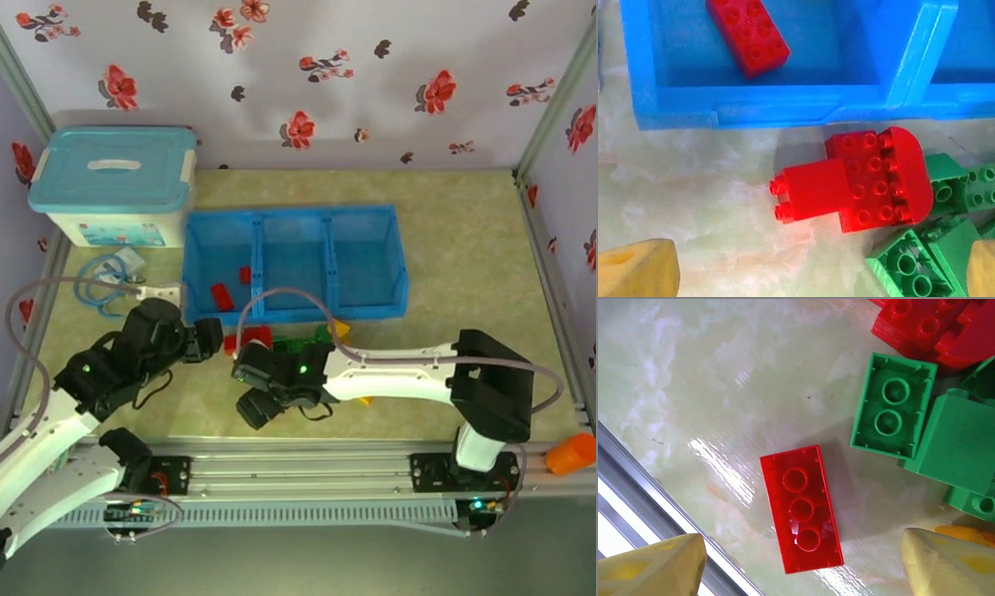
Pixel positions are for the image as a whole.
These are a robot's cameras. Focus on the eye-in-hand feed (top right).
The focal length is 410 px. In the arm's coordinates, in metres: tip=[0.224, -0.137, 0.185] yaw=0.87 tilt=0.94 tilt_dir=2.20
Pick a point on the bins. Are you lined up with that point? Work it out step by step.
Bins: pixel (786, 107)
Spot straight below the gripper: (736, 257)
Offset right in the picture ≈ 0.015 m
Offset up in the picture ≈ 0.081 m
Picture right, in the arm's axes = (cos(yaw), sin(yaw)) = (cos(0.87), sin(0.87)) = (0.645, 0.764)
Picture up, in the arm's axes = (-sin(yaw), cos(yaw)) = (-0.764, 0.645)
Move = offset right * picture right + offset up * picture up = 0.015 * (0.645, 0.764) + 0.081 * (-0.764, 0.645) = (-0.052, 0.064) m
Target = tip + move = (0.224, -0.137) + (-0.052, 0.064) = (0.172, -0.073) m
Distance to move = sqrt((-0.052)^2 + 0.064^2) = 0.082 m
Lined up (within 0.02 m)? 0.082 >= 0.02, so no
